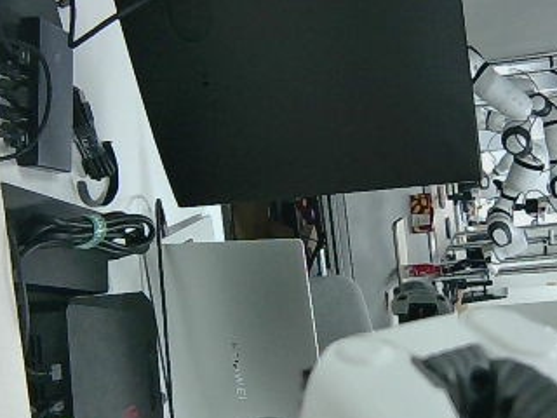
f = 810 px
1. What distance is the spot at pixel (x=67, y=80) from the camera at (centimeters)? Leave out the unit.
81.1
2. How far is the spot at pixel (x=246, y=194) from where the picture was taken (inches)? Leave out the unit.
34.1
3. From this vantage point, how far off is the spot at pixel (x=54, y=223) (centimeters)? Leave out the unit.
73.2
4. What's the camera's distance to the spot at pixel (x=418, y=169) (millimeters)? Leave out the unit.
780
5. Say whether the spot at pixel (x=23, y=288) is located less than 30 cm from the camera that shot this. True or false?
false
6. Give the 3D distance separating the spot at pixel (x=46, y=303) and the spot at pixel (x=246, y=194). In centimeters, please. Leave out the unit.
23.2
